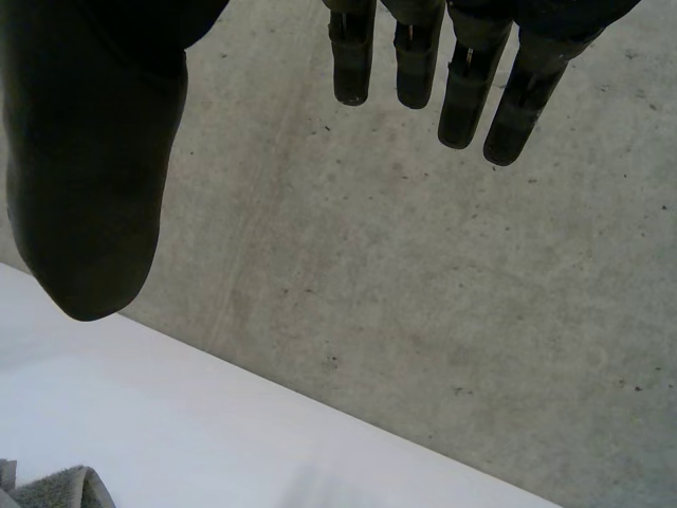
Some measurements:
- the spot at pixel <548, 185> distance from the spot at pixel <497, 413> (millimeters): 354
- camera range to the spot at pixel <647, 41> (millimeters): 580
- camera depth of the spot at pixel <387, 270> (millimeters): 662
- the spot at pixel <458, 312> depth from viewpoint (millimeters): 644
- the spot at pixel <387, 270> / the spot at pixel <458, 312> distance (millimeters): 127
